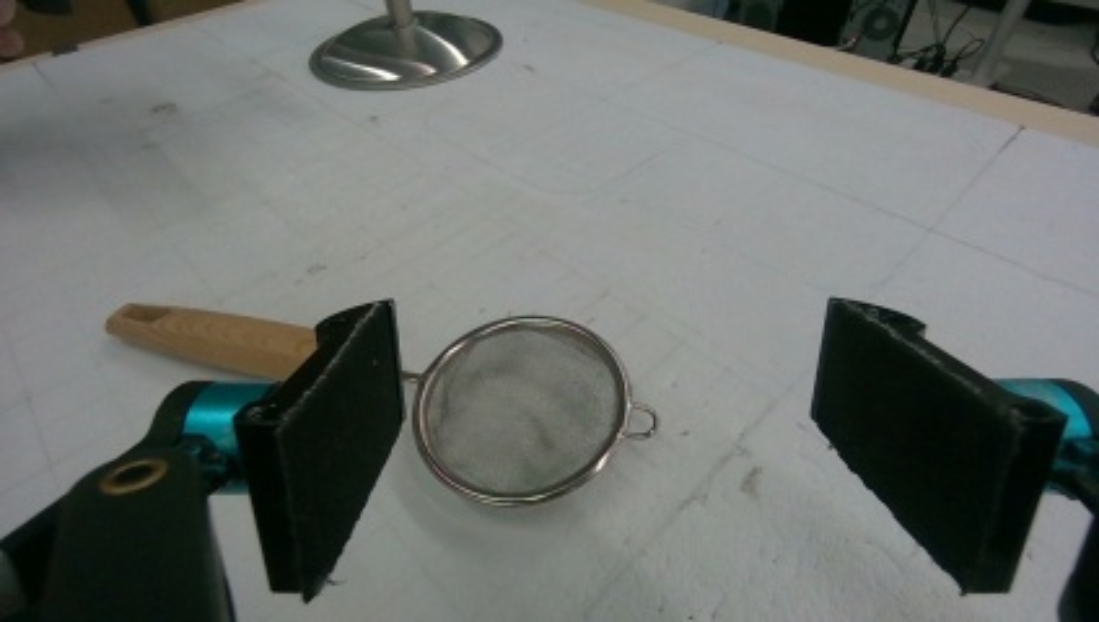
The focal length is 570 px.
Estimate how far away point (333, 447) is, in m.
0.07
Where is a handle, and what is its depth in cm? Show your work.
Pixel: (260, 348)
Endpoints: (205, 363), (215, 313)
Size in pixels = √((215 − 205)² + (363 − 313)²) = 51 px
True size ≈ 1.9 cm
Distance = focal length × true size / size in pixels = 570 × 1.9 / 51 = 21.2 cm
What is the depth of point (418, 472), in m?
0.18
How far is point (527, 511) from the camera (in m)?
0.17
